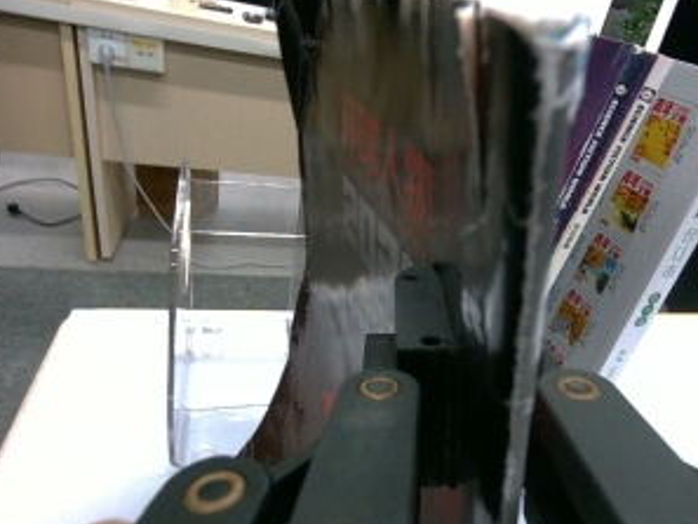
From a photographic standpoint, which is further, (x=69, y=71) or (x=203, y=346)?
(x=69, y=71)

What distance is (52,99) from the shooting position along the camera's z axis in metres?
1.40

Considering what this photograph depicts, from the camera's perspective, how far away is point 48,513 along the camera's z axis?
0.908 ft

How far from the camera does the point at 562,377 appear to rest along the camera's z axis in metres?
0.07

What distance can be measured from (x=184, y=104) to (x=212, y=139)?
0.389 ft

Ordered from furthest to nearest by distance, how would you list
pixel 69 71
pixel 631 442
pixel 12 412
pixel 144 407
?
1. pixel 69 71
2. pixel 12 412
3. pixel 144 407
4. pixel 631 442

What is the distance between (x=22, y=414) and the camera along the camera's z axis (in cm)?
33.1

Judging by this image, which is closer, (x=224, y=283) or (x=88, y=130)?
(x=88, y=130)

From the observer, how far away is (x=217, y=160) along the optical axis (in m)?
1.56

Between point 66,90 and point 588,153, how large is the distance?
149.5 centimetres

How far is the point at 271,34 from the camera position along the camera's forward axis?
54.72 inches

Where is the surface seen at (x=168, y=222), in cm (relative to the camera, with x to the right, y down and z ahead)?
(-64.5, -14.3, 192.4)

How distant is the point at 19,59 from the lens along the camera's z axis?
4.380ft

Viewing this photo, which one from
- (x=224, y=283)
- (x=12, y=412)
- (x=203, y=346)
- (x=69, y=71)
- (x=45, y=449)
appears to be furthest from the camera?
(x=224, y=283)

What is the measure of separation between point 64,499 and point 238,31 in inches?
51.29

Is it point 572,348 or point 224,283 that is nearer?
point 572,348

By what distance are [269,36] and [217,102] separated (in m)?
0.23

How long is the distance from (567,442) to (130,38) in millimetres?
1512

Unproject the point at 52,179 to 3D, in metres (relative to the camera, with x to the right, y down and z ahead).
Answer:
(-1.119, -0.313, 2.076)

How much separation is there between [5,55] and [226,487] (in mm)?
1589

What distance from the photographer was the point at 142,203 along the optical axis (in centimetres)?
189.0

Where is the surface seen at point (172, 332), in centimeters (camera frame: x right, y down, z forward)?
(-8.4, 3.4, 25.7)

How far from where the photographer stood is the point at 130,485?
0.29m
